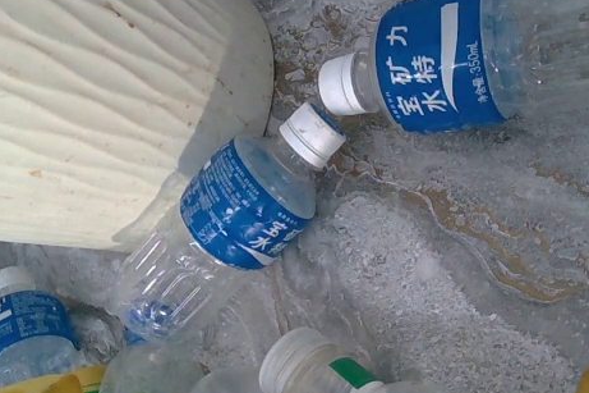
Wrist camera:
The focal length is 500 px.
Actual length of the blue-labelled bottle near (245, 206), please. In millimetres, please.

Roughly 163 mm at its longest.

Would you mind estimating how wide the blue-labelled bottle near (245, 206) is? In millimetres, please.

Around 61 mm across.

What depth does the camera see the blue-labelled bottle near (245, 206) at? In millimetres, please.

Roughly 251 mm.

